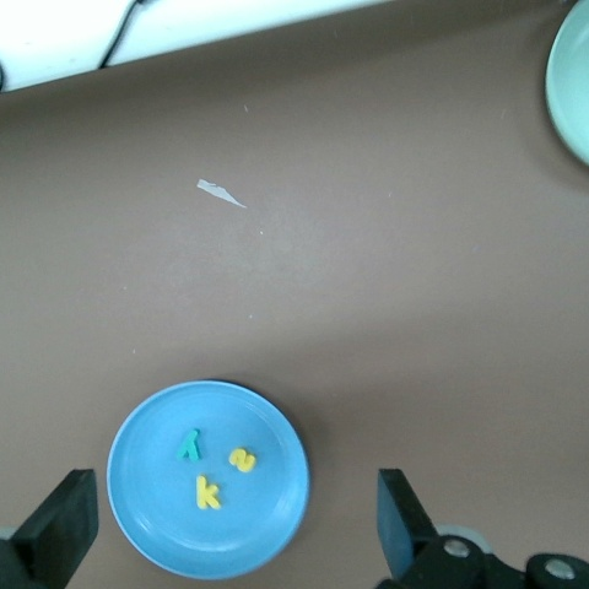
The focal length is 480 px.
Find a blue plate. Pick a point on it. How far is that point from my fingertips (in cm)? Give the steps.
Where the fingertips would meet: pixel (239, 479), depth ≈ 16.4 cm
Blue plate: pixel (138, 491), depth ≈ 47.7 cm
Forward = object depth - fingertip depth = 47.7 - 16.4 = 31.3 cm
Right of the fingertips ≈ -12.1 cm
Down from the fingertips ≈ 13.1 cm
Distance = √(forward² + right² + down²) = √(31.3² + (-12.1)² + 13.1²) = 36.0 cm
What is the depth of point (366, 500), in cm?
48.6
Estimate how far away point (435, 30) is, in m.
0.47
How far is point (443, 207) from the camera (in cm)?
47.8
